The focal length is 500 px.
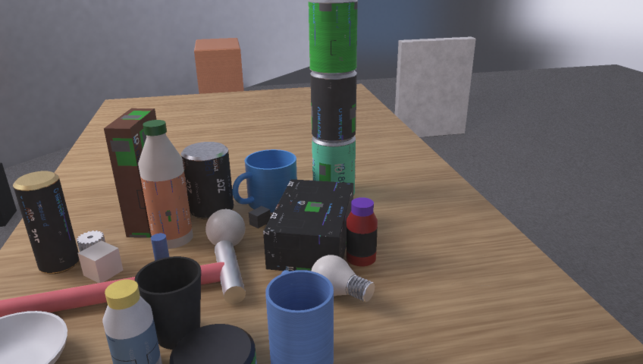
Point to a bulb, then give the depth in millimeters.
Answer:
(343, 277), 604 millimeters

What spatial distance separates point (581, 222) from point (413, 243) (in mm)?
2162

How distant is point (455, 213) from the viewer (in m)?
0.823

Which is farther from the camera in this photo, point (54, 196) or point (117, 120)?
point (117, 120)

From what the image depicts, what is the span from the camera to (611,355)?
0.537 meters

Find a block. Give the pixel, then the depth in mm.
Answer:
[259, 217], 782 mm

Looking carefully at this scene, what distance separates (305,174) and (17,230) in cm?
49.2

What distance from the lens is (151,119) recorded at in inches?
29.93

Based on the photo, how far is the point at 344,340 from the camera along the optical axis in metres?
0.562

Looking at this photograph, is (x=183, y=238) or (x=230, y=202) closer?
(x=183, y=238)

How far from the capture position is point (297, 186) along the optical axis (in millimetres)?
782

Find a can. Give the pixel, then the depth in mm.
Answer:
[207,178], 779 mm

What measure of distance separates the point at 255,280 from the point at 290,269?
0.164 feet

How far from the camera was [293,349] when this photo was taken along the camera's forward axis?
48.7cm

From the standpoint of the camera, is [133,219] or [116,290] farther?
[133,219]

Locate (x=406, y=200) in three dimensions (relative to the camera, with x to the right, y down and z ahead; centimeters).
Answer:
(14.6, 3.2, 86.6)

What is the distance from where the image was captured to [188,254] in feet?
2.372

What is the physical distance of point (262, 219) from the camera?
31.07 inches

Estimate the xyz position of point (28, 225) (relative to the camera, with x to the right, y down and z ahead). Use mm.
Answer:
(-379, 56, 649)

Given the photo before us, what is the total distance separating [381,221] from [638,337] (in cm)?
153.5
